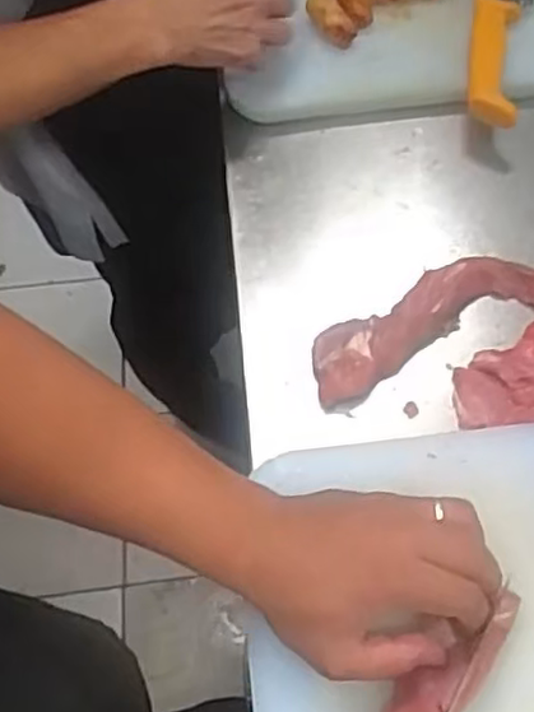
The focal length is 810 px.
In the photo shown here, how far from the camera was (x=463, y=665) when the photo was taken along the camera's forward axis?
473 mm

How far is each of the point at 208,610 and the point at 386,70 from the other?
0.983m

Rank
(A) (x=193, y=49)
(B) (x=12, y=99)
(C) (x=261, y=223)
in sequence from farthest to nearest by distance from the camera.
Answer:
(C) (x=261, y=223)
(A) (x=193, y=49)
(B) (x=12, y=99)

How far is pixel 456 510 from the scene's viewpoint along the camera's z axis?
481 mm

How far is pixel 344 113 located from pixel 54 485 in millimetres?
432

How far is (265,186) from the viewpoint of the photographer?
0.692 m

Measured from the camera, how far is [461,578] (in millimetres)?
450

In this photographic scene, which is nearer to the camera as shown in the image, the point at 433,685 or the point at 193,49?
the point at 433,685

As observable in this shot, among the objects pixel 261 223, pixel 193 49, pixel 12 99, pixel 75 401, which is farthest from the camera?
pixel 261 223

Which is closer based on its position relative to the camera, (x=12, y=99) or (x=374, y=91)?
(x=12, y=99)

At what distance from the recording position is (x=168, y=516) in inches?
17.84

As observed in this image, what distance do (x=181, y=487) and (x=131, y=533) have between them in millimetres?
36

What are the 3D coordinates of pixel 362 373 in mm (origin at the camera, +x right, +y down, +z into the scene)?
(73, 13, 603)

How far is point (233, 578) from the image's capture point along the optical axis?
46.8 cm

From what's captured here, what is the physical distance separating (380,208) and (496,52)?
17.6 centimetres

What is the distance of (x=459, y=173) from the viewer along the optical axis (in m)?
0.673

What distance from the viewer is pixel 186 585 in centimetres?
142.8

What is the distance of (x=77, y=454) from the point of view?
0.425 m

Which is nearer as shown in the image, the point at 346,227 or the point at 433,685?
the point at 433,685

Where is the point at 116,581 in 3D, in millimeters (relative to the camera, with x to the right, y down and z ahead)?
(-243, 372, 1400)

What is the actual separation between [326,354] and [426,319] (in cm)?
8.0

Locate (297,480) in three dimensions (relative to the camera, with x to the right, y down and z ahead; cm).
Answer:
(2.3, 8.6, 56.3)

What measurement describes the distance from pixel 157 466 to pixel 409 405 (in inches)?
8.72
